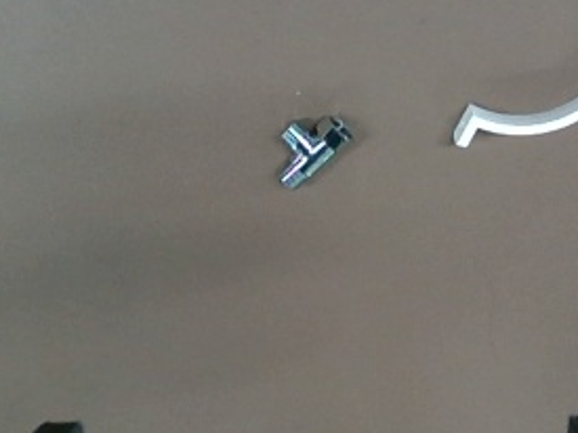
depth from camera for the spot at pixel <560, 339>
Measure in cm. Digits only.
61.1
Distance of the spot at pixel <400, 51> from the lens? Measure in cm. Digits only.
54.9
How far off is the spot at pixel <87, 146> from whoever took this picture? Measure in cm. Digits only.
60.3
What depth would a depth sensor at the camera report for the spot at pixel <349, 385>? Measure in cm. Digits only.
64.6
What's the camera depth reading for the spot at pixel <560, 215>? Measure in cm. Digits only.
57.7
Looking at this photo, what's the depth of the spot at pixel <43, 375>? Measure in cm. Digits only.
67.5
